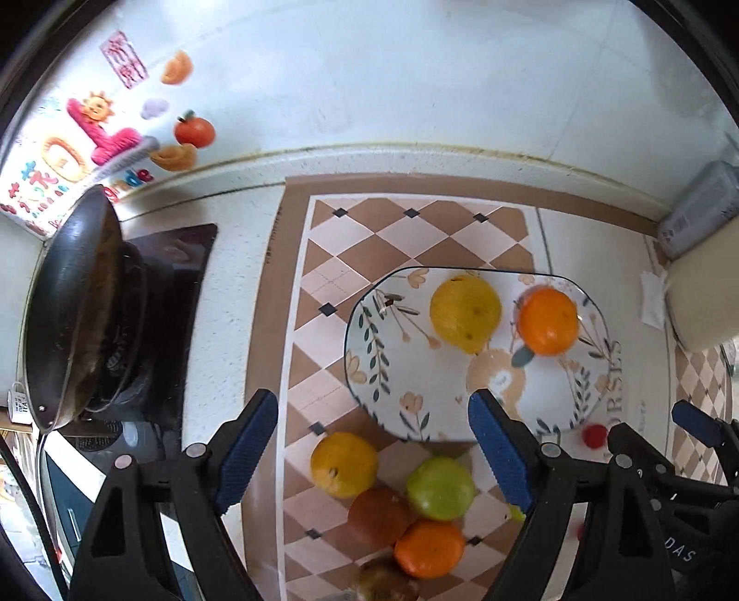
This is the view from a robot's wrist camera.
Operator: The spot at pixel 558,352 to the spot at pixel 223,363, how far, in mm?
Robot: 343
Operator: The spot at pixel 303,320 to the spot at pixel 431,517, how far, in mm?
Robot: 226
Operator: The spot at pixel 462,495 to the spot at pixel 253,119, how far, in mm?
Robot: 429
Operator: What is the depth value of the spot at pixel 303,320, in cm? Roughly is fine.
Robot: 29
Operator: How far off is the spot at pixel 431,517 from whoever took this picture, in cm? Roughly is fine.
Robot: 19
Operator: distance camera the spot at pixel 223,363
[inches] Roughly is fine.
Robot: 11
